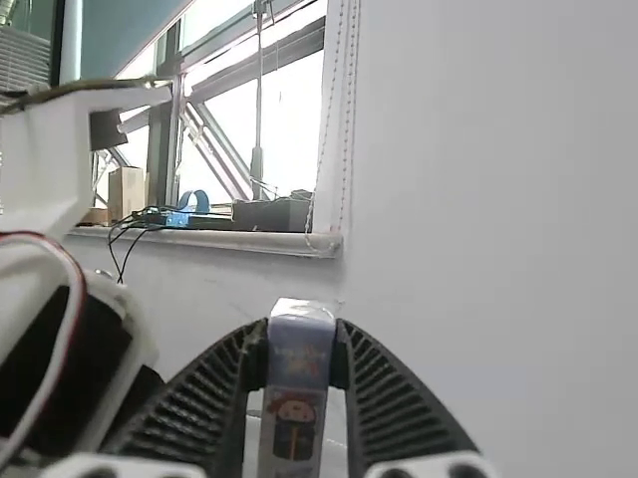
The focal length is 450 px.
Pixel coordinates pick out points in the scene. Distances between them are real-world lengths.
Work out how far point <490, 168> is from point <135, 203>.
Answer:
1.299 metres
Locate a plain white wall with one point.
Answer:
<499, 200>
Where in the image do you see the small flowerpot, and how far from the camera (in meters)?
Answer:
Not found
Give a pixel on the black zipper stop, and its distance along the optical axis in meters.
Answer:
Not in this picture
